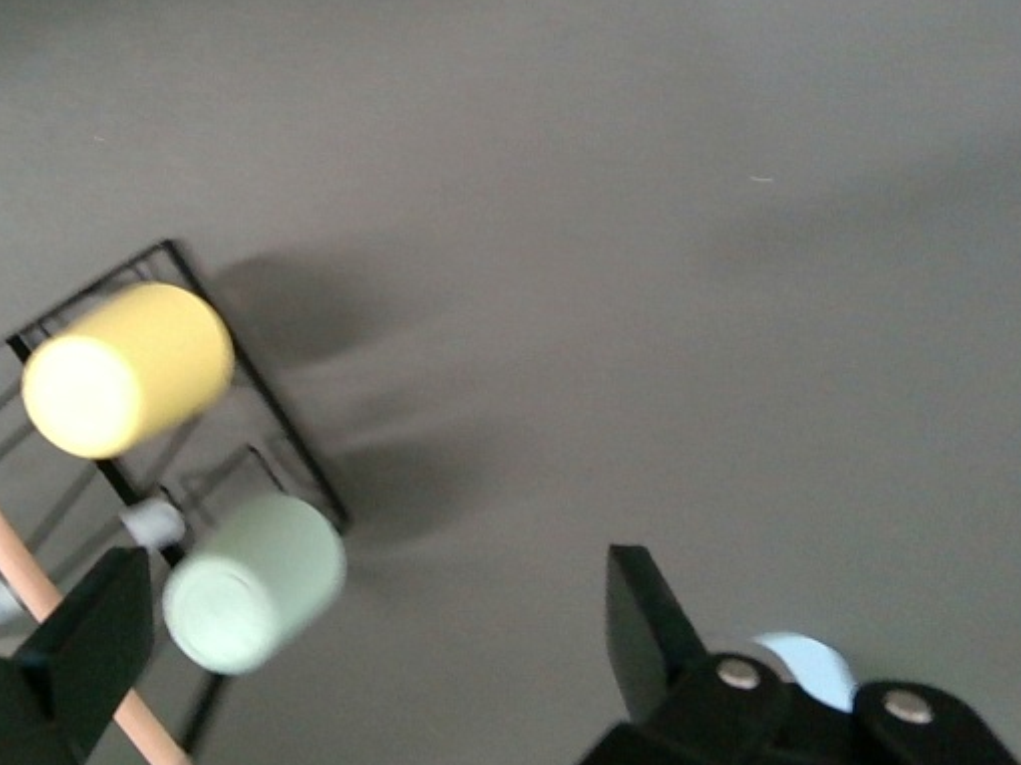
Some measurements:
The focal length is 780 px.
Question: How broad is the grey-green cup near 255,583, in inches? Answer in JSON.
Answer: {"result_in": 2.6}

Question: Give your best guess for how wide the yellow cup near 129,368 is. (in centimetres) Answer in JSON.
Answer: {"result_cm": 6.5}

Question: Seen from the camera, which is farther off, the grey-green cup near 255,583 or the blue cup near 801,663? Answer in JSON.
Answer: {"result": "blue cup"}

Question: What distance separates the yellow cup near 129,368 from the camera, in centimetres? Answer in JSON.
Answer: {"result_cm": 34.7}

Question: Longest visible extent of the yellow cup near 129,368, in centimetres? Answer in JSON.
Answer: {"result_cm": 10.1}

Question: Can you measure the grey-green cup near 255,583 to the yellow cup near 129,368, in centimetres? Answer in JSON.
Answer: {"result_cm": 11.6}

